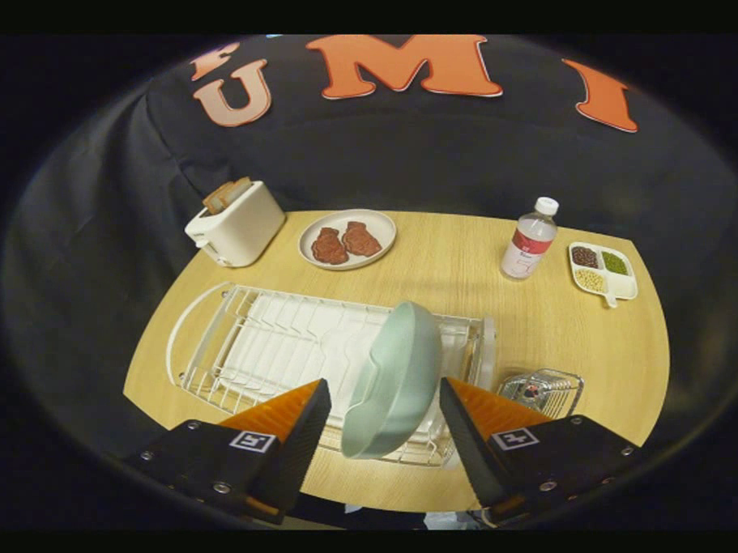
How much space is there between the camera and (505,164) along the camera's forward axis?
42.1cm

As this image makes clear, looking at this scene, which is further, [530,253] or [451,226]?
[451,226]

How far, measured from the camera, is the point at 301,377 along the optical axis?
0.35 metres

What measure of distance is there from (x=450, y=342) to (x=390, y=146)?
423 millimetres

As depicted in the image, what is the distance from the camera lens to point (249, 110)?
1.430ft

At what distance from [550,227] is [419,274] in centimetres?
23.4

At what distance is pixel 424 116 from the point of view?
389mm

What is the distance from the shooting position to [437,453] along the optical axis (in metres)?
0.25

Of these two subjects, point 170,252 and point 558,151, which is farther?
point 170,252

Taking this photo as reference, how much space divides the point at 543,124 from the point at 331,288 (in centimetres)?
52.1

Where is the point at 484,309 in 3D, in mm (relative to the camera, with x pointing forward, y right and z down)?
(382, 180, 57)

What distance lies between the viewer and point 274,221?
57.5 cm

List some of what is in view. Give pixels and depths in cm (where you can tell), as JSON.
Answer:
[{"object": "round wooden table", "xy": [467, 266], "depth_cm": 44.2}, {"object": "white toaster", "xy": [236, 222], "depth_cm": 46.2}, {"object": "pale green plate", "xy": [395, 378]}, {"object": "small wire basket", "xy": [543, 392]}, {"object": "white wire dish rack", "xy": [272, 347]}, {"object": "water bottle", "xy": [530, 240]}]

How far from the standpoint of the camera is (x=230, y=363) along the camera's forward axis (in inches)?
15.31

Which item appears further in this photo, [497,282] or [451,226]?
[451,226]

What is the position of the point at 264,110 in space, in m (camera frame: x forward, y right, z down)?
(0.433, -0.228, -0.418)

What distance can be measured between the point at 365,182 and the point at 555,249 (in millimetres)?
432

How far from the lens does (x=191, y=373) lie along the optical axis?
325 mm
